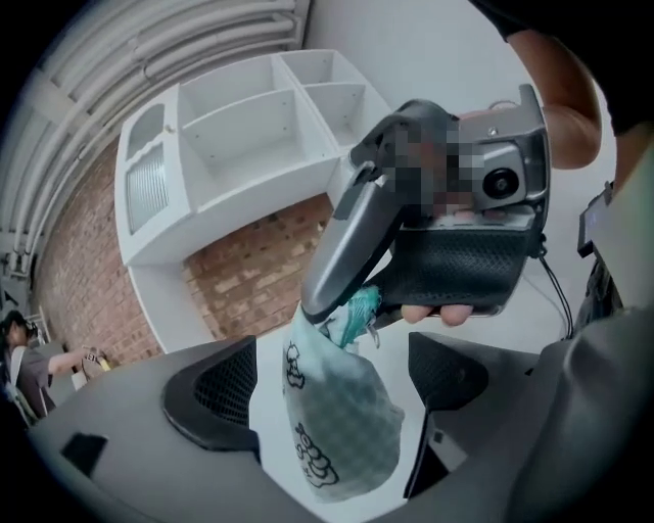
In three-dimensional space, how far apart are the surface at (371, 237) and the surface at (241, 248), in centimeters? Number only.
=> 65.9
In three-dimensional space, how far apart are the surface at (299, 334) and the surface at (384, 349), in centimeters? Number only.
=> 34.2
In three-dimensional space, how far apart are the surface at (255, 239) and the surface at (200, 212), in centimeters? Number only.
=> 31.4
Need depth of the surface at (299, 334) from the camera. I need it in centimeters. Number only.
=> 9.6
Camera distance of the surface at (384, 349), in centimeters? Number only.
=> 34.7
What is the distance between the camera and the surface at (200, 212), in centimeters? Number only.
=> 30.5
